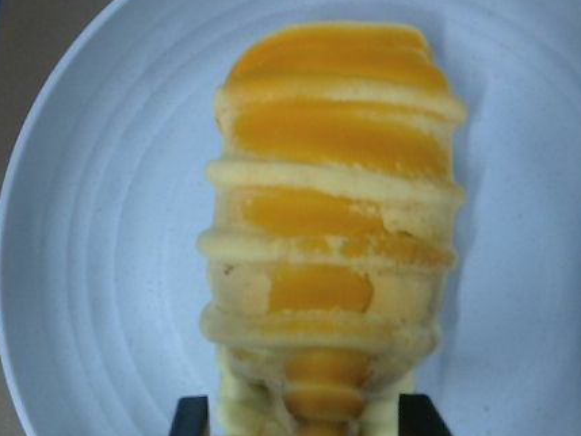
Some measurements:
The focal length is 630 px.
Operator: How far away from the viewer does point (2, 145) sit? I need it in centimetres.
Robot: ~19.9 centimetres.
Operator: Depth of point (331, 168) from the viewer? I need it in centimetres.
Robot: ~14.4 centimetres.
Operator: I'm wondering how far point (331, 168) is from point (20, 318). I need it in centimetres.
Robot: ~10.2 centimetres.
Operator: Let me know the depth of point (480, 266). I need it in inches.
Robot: ~7.3 inches.
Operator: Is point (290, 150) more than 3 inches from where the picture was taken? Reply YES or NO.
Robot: YES.
